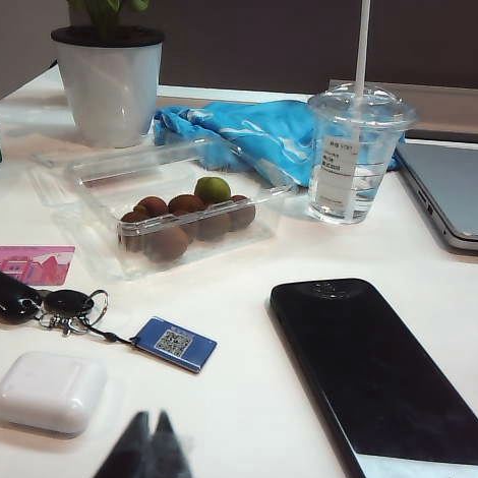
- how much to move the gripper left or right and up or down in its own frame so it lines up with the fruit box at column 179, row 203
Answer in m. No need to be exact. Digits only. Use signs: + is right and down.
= [-0.01, 0.09]
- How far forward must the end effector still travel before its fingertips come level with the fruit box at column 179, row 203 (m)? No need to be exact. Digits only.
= 0.32
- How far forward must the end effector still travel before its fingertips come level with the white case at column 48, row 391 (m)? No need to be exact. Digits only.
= 0.11
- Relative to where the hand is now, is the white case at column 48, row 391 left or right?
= left
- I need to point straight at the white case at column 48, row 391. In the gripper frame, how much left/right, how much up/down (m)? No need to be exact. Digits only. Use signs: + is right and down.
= [-0.07, 0.11]
